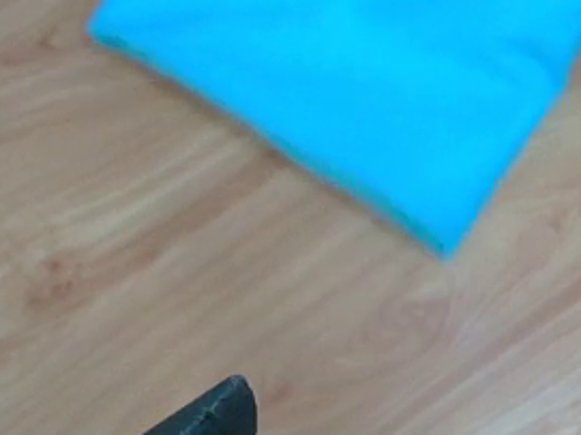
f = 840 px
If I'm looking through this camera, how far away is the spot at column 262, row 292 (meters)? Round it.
Around 0.40 meters
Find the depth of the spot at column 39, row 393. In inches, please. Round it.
Around 15 inches
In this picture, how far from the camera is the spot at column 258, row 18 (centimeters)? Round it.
Around 43 centimeters
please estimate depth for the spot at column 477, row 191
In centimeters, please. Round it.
Around 41 centimeters
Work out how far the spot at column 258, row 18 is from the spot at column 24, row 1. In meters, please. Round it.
Around 0.11 meters
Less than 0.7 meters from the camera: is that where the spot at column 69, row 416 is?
Yes
